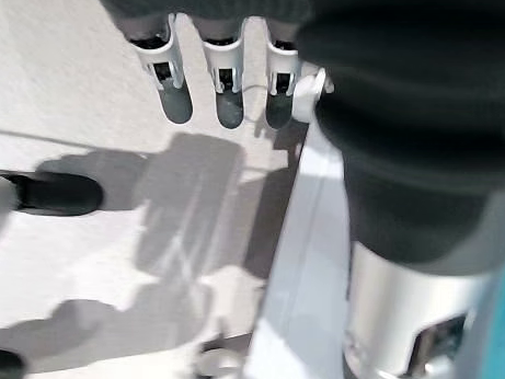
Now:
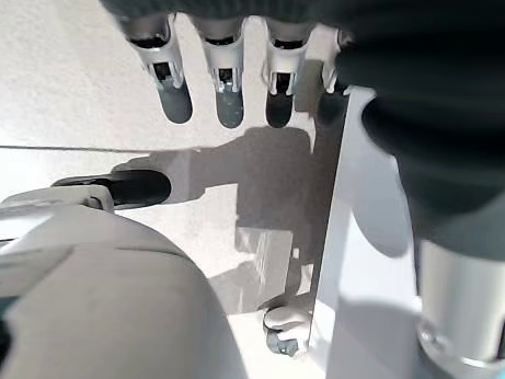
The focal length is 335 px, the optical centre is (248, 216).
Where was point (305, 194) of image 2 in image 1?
[256, 226]
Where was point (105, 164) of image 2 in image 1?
[30, 168]
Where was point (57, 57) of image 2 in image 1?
out of view
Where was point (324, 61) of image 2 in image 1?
hidden
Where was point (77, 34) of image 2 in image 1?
[19, 25]
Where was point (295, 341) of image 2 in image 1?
out of view
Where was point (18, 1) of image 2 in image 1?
out of view
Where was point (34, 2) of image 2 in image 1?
out of view
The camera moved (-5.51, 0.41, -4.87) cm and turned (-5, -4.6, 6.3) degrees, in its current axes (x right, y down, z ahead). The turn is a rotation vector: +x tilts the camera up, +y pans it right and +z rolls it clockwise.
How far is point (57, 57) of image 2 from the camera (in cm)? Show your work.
Same point in image 1: out of view, so can't triangulate
Estimated depth ≈ 58.0 cm
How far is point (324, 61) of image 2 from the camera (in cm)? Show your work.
Same point in image 1: hidden, so can't triangulate
Estimated depth ≈ 71.7 cm
